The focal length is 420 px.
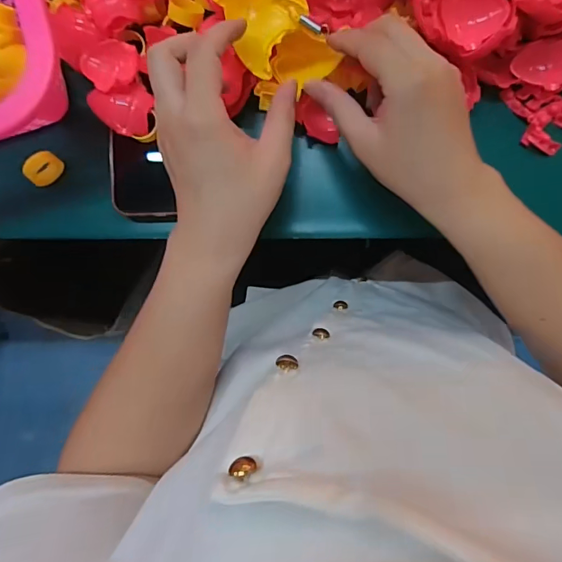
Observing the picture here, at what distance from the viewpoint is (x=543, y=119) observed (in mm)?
305

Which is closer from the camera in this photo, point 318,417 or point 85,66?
point 318,417

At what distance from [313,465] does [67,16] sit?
343 millimetres

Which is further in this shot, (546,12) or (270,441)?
(546,12)

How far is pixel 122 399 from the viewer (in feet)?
1.045

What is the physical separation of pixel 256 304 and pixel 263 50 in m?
0.258

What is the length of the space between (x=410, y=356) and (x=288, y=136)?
16.2 cm

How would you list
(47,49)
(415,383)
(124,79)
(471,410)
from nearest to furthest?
1. (471,410)
2. (415,383)
3. (47,49)
4. (124,79)

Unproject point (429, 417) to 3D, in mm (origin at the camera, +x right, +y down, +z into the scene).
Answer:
(75, 66, 208)

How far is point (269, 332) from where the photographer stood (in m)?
0.373

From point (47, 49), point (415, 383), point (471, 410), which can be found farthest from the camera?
point (47, 49)

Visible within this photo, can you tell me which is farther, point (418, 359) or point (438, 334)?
point (438, 334)

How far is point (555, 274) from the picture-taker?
264 mm

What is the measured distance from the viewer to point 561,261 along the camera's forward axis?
0.868 ft

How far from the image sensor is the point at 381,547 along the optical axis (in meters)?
0.158

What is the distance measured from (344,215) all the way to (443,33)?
0.588 feet

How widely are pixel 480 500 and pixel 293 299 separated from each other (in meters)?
0.284

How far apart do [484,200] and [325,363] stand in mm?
145

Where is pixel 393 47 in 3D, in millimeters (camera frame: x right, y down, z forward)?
(67, -139, 230)

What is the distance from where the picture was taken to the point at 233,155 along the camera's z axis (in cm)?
25.1

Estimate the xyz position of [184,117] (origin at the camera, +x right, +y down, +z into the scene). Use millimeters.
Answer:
(-53, -96, 246)

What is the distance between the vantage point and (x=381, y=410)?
0.218 metres

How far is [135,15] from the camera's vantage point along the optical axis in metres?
0.310
